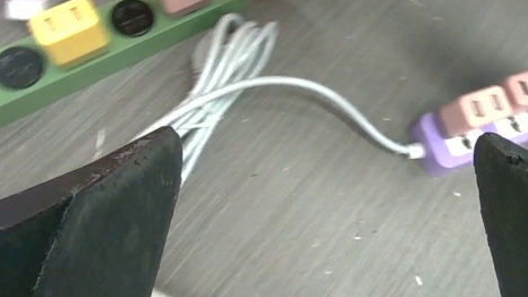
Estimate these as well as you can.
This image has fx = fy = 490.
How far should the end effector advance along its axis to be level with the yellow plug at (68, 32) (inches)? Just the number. 6.1
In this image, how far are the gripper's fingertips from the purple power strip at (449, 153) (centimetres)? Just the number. 26.7
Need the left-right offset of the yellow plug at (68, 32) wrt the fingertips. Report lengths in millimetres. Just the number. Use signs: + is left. 178
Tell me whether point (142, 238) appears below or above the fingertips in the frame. below
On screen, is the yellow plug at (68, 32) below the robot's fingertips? no
